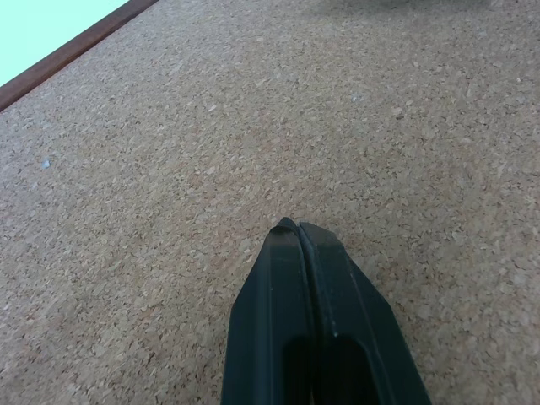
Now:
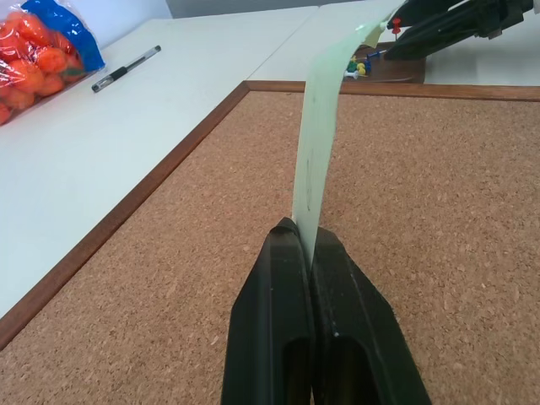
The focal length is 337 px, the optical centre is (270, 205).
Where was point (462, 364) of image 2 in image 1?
[469, 140]
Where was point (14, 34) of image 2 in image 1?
out of view
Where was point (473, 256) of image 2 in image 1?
[515, 54]
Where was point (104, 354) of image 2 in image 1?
[102, 114]
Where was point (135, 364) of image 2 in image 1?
[131, 122]
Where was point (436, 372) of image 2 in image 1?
[439, 144]
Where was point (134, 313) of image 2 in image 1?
[136, 85]
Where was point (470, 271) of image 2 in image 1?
[505, 67]
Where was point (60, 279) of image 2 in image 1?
[66, 57]
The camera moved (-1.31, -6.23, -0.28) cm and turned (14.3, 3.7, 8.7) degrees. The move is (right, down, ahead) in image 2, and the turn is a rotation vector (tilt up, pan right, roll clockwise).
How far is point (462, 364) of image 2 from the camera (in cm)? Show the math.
In image 1: (469, 140)
Lens distortion: small
With the camera's turn undone = (469, 140) rotated by (-14.3, -3.7, -8.7) degrees = (431, 199)
Shift in y = 199 − 364 = -165 px
Pixels from centre = 199 − 205 = -6 px
Depth = (focal length × move down − pixels from centre × move ahead) ÷ shift = (337 × (-6.23) − (-6) × (-0.28)) ÷ (-165) = (-2099.51 − 1.68) ÷ (-165) = -2101.19 ÷ (-165) = 12.7 cm
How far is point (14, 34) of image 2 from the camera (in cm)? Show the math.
In image 1: out of view, so can't triangulate
Estimated depth ≈ 46.2 cm
